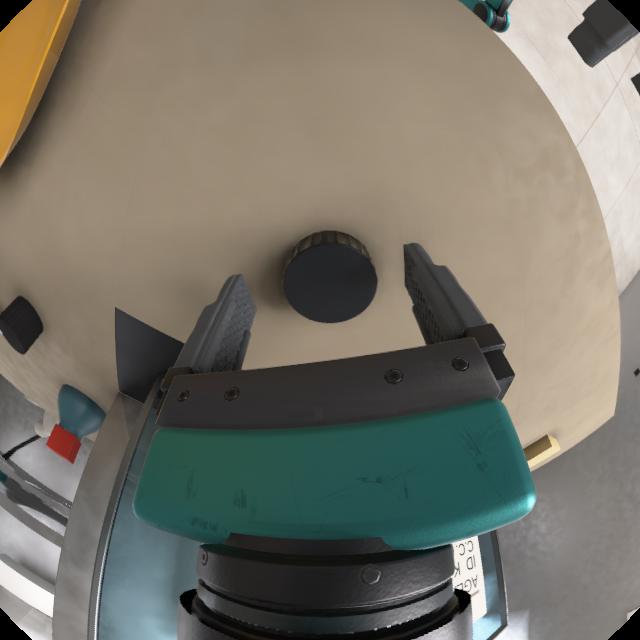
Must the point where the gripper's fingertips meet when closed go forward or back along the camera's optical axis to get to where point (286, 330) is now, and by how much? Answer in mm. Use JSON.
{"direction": "forward", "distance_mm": 63}

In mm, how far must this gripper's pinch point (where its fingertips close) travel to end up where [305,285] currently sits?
15

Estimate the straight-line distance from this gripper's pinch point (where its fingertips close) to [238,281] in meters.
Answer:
0.05

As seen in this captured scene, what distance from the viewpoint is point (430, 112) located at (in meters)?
0.11

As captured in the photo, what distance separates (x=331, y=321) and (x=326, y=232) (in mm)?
61

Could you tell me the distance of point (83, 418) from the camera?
0.31 m

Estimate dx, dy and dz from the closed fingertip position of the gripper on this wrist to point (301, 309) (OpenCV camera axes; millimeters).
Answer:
(-15, 18, 21)

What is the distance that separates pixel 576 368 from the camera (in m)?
0.27

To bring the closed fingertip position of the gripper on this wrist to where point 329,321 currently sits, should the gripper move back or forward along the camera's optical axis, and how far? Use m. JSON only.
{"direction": "forward", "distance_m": 0.028}

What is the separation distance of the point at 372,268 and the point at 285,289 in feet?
0.18

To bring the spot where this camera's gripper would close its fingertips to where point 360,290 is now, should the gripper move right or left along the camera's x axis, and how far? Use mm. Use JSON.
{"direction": "right", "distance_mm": 23}

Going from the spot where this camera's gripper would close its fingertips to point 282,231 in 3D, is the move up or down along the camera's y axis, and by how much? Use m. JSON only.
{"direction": "up", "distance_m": 0.032}

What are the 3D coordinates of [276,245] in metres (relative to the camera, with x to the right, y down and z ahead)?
(-0.029, -0.050, 0.167)

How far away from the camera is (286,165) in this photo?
13.3 cm

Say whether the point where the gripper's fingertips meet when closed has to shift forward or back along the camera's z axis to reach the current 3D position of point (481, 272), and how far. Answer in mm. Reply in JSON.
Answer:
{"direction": "forward", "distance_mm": 23}

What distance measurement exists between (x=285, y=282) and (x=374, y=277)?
0.182 feet

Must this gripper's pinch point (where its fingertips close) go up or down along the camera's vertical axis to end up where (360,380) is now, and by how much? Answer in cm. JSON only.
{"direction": "down", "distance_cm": 4.0}

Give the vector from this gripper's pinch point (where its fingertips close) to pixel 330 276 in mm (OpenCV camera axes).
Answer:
(4, -2, 5)

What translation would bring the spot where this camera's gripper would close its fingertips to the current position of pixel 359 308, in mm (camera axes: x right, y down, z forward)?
(24, 17, 20)

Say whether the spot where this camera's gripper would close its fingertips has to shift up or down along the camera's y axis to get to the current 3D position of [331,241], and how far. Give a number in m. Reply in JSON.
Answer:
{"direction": "up", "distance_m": 0.020}
